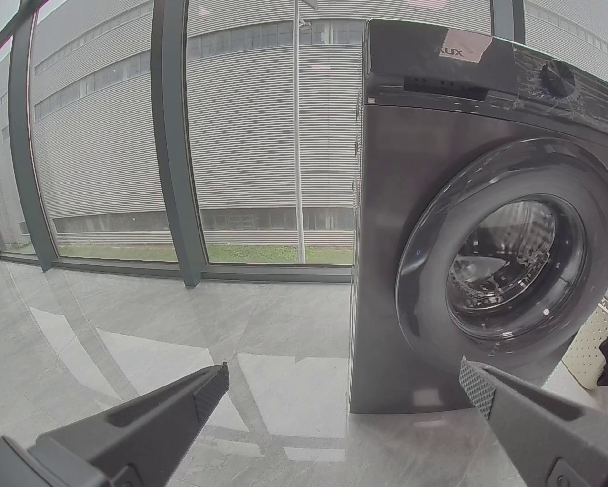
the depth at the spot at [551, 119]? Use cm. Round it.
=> 23
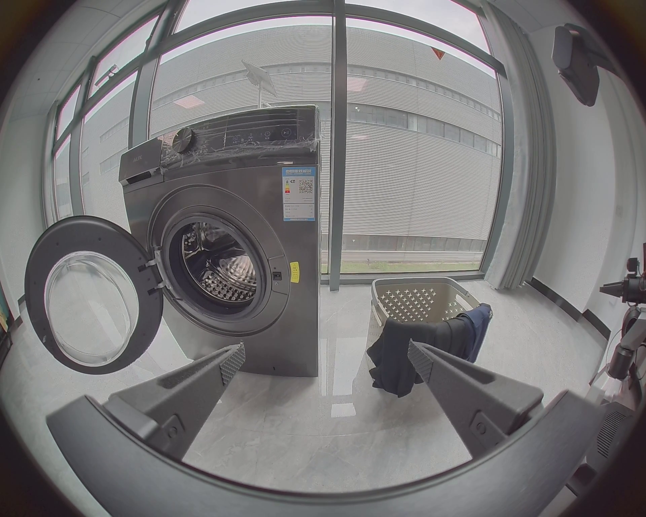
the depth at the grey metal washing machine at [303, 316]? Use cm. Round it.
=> 46
